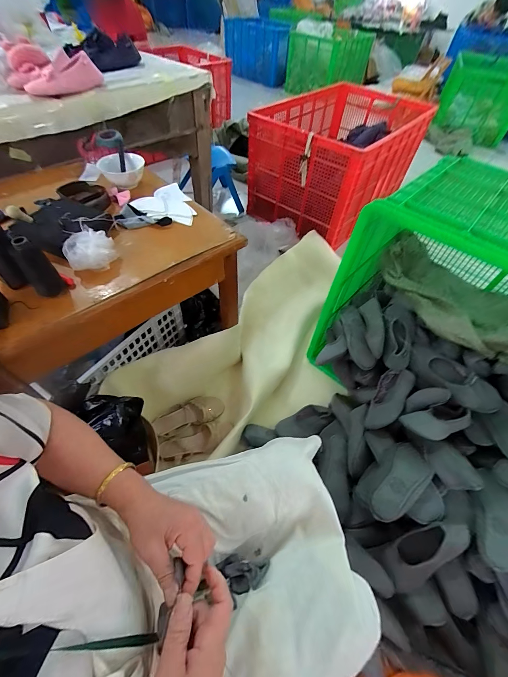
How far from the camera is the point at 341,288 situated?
864 mm

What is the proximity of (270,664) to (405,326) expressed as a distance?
0.820m

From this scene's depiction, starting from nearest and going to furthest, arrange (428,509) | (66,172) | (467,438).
1. (428,509)
2. (467,438)
3. (66,172)

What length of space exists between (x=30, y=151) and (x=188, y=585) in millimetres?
1170

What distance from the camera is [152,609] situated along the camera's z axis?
35.4 centimetres

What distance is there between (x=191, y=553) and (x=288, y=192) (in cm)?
161.2

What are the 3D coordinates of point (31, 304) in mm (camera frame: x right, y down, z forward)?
(-416, -63, 525)

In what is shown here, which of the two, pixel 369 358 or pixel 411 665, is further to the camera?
pixel 369 358

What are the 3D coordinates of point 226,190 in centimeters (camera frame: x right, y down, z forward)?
(-19.6, -106.8, 202.7)

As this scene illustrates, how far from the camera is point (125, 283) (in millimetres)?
572

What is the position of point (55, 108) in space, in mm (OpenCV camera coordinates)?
(-596, -691, 844)

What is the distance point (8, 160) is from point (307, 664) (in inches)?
53.22

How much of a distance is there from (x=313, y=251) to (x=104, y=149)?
0.956m

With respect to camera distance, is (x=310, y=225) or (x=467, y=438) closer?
(x=467, y=438)

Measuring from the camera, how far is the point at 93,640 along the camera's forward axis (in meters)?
0.242

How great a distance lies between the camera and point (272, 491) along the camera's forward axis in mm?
474

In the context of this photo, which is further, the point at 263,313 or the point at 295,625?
the point at 263,313

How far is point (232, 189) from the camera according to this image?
2.060 metres

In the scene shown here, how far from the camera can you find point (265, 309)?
49.82 inches

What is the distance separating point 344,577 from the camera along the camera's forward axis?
427 millimetres

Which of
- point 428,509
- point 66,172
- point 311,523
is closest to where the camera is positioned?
point 311,523

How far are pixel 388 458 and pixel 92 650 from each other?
692mm

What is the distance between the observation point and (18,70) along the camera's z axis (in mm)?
883
